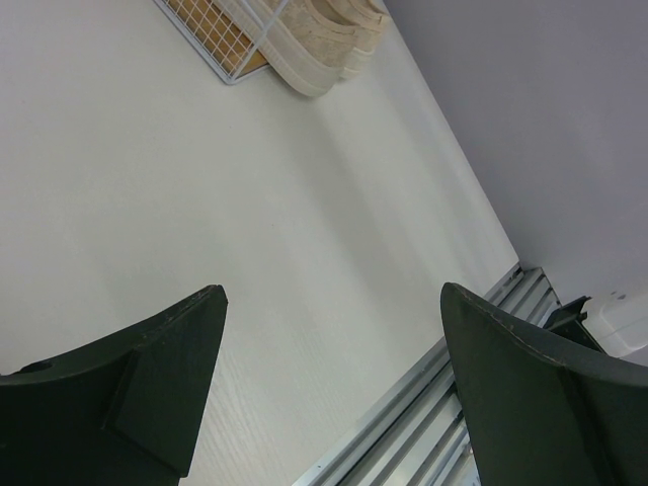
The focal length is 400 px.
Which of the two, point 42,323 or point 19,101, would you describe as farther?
point 19,101

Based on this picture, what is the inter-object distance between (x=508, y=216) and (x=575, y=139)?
0.176 m

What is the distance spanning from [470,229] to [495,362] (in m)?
0.584

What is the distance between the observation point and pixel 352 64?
0.517 m

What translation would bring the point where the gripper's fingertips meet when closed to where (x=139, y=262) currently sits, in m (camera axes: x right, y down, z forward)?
(-0.145, -0.005, 0.149)

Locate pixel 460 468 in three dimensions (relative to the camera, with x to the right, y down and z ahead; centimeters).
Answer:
(14.5, 24.8, 43.3)

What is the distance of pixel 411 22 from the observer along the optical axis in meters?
0.780

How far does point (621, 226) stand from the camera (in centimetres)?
65.9

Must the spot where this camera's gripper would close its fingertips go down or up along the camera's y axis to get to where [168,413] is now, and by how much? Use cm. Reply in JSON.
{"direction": "down", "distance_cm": 2.4}

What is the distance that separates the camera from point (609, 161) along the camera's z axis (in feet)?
2.105

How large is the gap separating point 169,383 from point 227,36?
0.414m

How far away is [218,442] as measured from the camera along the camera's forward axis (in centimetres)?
28.8

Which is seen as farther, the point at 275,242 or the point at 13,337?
the point at 275,242

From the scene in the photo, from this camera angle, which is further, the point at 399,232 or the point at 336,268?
the point at 399,232

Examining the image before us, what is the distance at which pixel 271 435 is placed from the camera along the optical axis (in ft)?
1.037

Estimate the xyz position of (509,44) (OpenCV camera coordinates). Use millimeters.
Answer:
(315, -349, 684)

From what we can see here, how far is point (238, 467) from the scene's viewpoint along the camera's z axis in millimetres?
291

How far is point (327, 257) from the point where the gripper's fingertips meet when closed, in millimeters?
275

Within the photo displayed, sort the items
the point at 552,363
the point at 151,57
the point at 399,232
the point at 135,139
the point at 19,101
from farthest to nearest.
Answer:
1. the point at 399,232
2. the point at 151,57
3. the point at 135,139
4. the point at 19,101
5. the point at 552,363

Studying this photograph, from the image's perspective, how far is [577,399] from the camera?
64mm

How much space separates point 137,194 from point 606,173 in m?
0.703

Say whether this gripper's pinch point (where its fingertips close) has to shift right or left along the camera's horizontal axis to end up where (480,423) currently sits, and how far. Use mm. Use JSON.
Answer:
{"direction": "right", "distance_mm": 41}

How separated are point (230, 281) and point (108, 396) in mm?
271

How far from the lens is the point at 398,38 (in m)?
0.737

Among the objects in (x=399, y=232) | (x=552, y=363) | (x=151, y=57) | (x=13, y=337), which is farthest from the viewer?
(x=399, y=232)

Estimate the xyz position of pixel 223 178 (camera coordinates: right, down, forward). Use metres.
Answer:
(-0.100, -0.062, 0.374)

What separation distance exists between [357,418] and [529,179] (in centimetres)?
56.8
